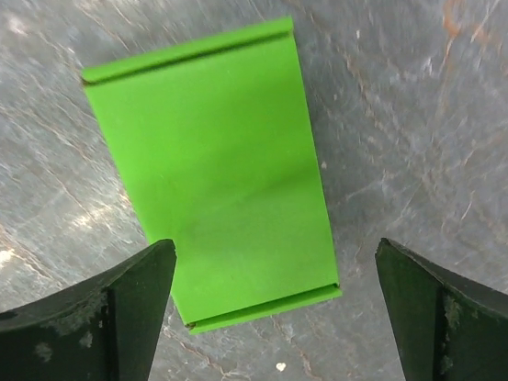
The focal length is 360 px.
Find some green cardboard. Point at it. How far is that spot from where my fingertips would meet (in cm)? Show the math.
Where the fingertips would meet: at (274, 247), depth ≈ 14.9 cm
Green cardboard: at (204, 120), depth ≈ 14.1 cm
Forward = object depth − fingertip depth = 14.1 − 14.9 = -0.8 cm
Right of the fingertips ≈ -2.7 cm
Down from the fingertips ≈ -5.1 cm
Distance = √(forward² + right² + down²) = √((-0.8)² + (-2.7)² + (-5.1)²) = 5.8 cm
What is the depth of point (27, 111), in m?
0.153
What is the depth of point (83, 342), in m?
0.080
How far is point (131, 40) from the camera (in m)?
0.149
